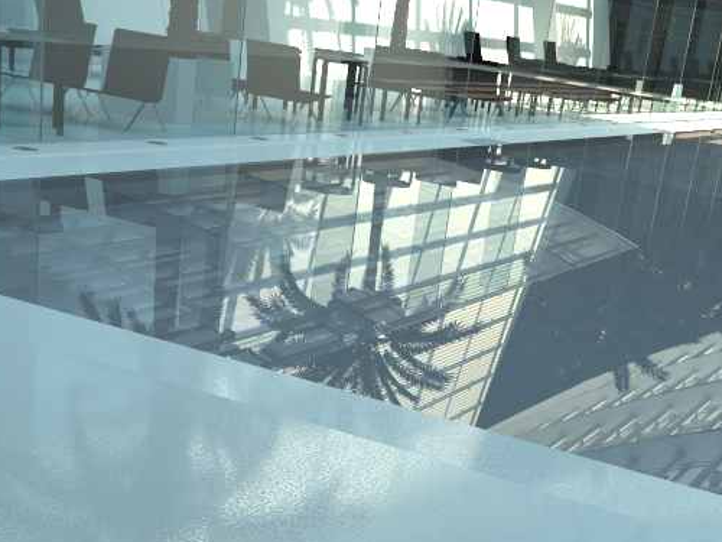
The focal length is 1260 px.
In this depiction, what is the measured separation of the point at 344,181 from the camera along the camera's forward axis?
11403mm

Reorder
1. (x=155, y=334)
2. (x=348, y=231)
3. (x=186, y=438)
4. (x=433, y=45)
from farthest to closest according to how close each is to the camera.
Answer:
(x=433, y=45) > (x=348, y=231) > (x=155, y=334) > (x=186, y=438)

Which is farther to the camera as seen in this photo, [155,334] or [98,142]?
[98,142]

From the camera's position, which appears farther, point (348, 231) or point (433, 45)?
point (433, 45)

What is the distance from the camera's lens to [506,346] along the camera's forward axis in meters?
6.24

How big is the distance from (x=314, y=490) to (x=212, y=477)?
0.32 meters

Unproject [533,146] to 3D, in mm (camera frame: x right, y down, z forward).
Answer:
(2325, -1636, 17330)

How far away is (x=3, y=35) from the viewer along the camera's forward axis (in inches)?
406

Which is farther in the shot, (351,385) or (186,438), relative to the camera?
(351,385)

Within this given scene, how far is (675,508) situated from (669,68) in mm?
23940

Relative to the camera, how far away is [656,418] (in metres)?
5.32

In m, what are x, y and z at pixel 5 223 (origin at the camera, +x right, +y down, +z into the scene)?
(-2.08, -0.26, 7.64)

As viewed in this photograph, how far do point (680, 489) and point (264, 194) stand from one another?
608 cm

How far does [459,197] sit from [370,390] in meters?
6.36

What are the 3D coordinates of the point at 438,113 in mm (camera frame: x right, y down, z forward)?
(1052, -2077, 17518)

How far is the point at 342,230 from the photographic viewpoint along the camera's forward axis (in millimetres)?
8909

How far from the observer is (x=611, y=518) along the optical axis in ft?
13.0

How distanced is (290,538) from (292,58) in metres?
10.9

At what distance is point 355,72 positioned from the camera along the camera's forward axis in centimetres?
1531

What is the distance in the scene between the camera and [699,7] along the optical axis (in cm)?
2804

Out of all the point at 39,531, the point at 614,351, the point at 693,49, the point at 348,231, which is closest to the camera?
the point at 39,531

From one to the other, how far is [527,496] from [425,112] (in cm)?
1338

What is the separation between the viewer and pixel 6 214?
25.9ft
